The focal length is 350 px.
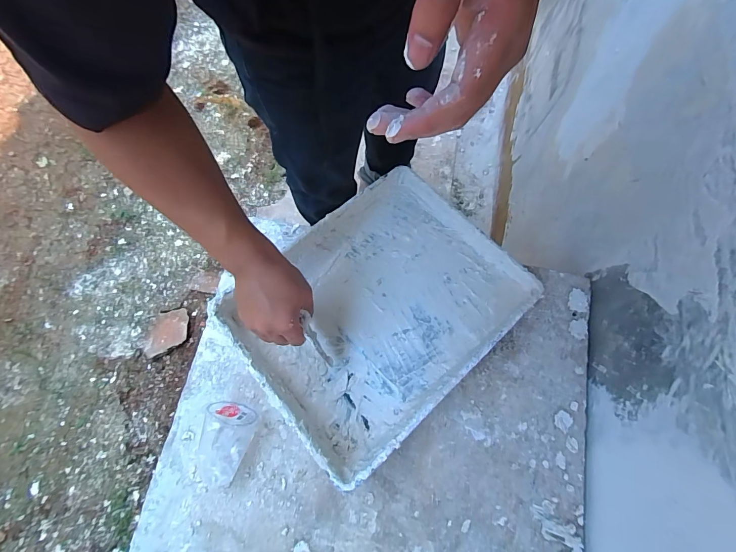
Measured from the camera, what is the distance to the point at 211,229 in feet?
1.040

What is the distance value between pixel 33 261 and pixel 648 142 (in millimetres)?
1697

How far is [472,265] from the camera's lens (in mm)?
502

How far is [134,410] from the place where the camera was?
1.078m

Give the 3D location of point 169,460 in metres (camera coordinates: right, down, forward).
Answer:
(-0.264, 0.246, 0.464)

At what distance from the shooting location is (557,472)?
44.2 centimetres

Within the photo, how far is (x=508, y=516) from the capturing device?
431mm

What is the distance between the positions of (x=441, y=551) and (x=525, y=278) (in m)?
0.358

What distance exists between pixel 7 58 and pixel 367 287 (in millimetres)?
2016

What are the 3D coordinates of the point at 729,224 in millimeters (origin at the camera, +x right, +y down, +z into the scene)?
(347, -50, 334)

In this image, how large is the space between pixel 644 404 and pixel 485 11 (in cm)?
43.0

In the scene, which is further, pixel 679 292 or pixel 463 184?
pixel 463 184

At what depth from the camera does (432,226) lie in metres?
0.528

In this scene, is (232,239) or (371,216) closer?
(232,239)

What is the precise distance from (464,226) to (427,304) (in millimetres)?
124

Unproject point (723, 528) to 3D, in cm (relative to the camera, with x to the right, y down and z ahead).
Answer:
(29.5, 20.9, 28.9)

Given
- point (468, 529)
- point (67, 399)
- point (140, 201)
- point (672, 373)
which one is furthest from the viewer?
point (140, 201)

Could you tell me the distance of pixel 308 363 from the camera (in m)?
0.486

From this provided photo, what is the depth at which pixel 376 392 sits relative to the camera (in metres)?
0.465

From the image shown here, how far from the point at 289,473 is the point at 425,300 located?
0.964 feet

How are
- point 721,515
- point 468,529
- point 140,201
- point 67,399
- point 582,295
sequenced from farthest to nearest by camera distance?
point 140,201
point 67,399
point 582,295
point 468,529
point 721,515

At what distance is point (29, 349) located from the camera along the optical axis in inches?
43.79

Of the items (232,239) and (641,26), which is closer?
(232,239)
